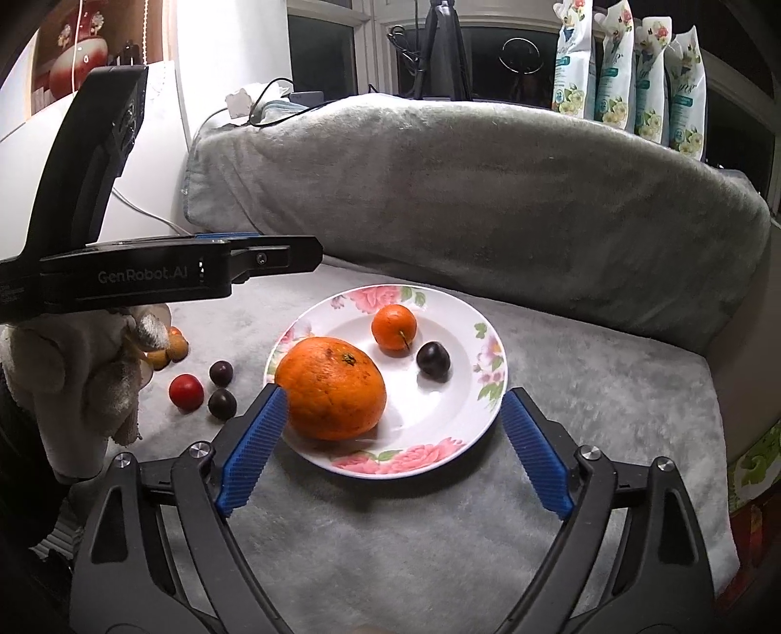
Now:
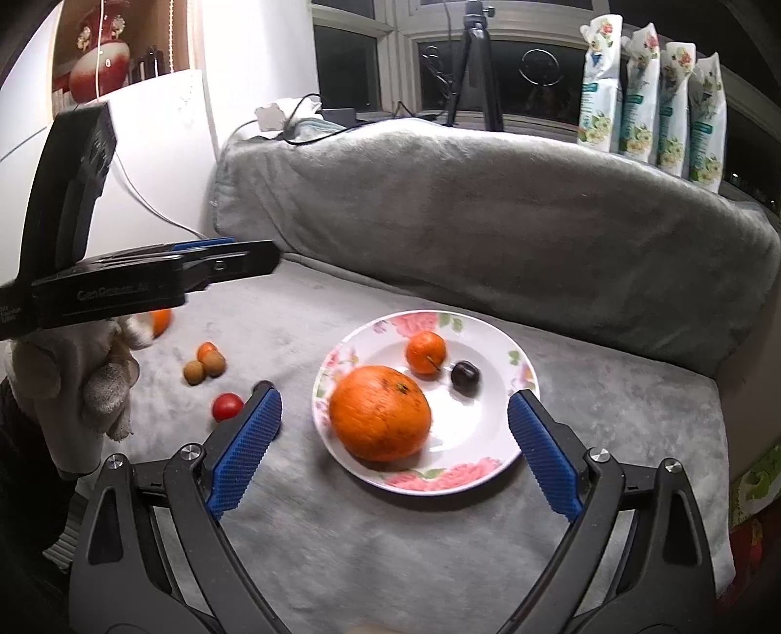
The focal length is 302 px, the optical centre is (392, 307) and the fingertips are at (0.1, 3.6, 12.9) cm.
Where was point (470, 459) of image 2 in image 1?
[429, 440]
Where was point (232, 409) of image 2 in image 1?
[188, 390]
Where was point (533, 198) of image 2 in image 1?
[497, 163]
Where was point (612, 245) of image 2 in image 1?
[586, 210]
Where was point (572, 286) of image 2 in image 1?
[544, 256]
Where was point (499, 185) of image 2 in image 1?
[461, 152]
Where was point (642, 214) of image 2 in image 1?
[616, 177]
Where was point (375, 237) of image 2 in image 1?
[337, 214]
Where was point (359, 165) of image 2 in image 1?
[320, 142]
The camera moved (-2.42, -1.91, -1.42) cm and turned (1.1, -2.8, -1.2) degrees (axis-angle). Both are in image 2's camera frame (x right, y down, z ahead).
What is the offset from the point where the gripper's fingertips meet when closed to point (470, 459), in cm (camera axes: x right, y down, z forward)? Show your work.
Same point in image 1: (429, 440)
Lens distortion: too large to triangulate
Depth by eye ~ 18.5 cm
Right of the camera ~ 5.4 cm
Down from the camera ~ 10.5 cm
Offset = (right, down, depth) - fingertips = (5.4, 10.5, 18.5) - (0.1, 3.6, 12.9) = (5.3, 6.9, 5.6) cm
Is that point where the fingertips would close? no
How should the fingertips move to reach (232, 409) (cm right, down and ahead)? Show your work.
Same point in image 1: (188, 390)
Lens distortion: too large to triangulate
Depth by eye ~ 22.5 cm
Right of the camera ~ -13.9 cm
Down from the camera ~ 8.8 cm
Offset = (right, down, depth) - fingertips = (-13.9, 8.8, 22.5) - (0.1, 3.6, 12.9) = (-14.0, 5.2, 9.6) cm
Is that point where the fingertips would close? no
